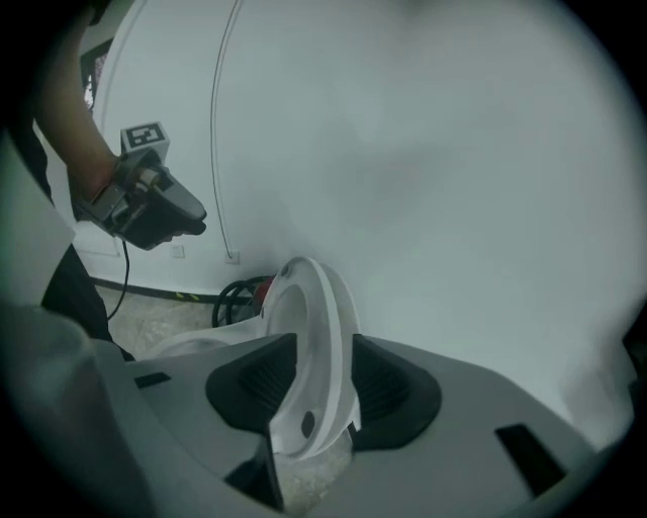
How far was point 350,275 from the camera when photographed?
72.1cm

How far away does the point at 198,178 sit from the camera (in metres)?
0.54

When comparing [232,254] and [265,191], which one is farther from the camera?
[232,254]

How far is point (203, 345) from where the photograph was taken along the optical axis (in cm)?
39.2

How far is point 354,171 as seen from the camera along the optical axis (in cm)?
75.0

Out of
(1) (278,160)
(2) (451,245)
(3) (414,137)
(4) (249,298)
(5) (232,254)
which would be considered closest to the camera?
(2) (451,245)

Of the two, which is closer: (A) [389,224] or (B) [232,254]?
(A) [389,224]

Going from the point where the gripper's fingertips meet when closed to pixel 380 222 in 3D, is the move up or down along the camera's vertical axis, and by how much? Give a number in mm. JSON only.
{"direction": "up", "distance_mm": 205}

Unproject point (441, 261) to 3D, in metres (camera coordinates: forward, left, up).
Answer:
(0.337, -0.301, -0.002)

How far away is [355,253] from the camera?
701mm

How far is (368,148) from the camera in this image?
2.160 feet

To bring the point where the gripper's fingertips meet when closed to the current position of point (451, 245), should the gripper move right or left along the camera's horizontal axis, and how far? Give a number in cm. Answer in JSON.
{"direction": "right", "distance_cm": 32.2}

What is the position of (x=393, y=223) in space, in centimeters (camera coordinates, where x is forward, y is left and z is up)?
(50.3, -24.4, 13.3)

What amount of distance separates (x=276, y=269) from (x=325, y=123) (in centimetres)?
86.0

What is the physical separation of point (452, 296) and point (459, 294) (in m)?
0.02

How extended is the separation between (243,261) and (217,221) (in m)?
0.28

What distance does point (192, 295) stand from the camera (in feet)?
2.76

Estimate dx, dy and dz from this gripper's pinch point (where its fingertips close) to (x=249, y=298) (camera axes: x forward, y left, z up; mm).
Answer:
(860, 508, -208)

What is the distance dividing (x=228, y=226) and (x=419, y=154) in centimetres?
89.5

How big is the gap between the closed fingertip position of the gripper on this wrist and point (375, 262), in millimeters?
511

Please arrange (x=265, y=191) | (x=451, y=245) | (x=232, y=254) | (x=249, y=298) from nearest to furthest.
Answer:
1. (x=451, y=245)
2. (x=265, y=191)
3. (x=232, y=254)
4. (x=249, y=298)

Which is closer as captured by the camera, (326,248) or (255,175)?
(255,175)

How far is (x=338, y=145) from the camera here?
0.65 metres

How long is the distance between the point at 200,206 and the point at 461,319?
0.54 m

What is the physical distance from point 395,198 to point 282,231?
59.6cm

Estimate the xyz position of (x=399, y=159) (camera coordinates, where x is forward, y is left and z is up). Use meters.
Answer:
(0.478, -0.283, 0.382)

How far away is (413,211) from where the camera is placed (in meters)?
0.43
